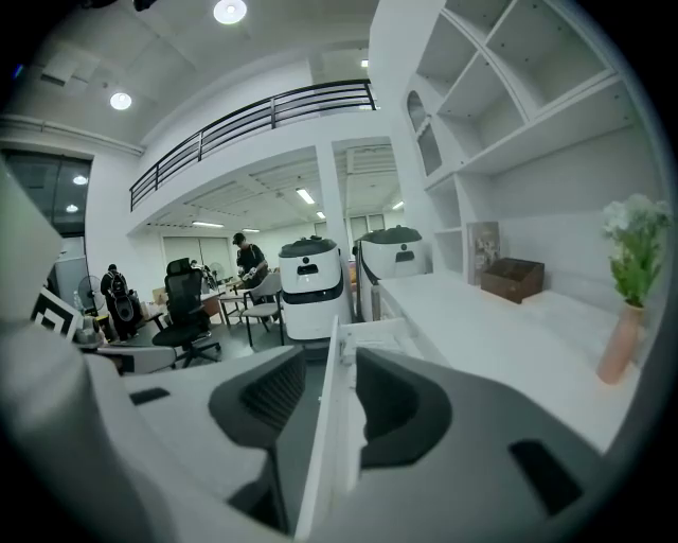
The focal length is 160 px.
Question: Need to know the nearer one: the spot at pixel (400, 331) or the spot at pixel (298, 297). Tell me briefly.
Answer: The spot at pixel (400, 331) is nearer the lens.

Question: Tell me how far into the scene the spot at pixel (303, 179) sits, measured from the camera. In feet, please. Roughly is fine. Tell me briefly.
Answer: It's roughly 10 feet from the lens.

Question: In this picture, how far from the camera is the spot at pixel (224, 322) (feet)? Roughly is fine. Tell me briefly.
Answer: That's 8 feet.

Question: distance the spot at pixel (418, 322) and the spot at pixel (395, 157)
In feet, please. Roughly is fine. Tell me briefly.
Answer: About 7 feet apart.

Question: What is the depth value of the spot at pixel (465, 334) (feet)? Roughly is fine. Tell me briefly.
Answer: 1 foot.

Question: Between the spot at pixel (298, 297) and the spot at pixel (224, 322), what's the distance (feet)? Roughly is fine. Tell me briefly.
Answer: About 7 feet.

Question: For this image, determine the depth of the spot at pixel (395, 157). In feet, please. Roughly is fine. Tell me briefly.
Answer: Approximately 6 feet.

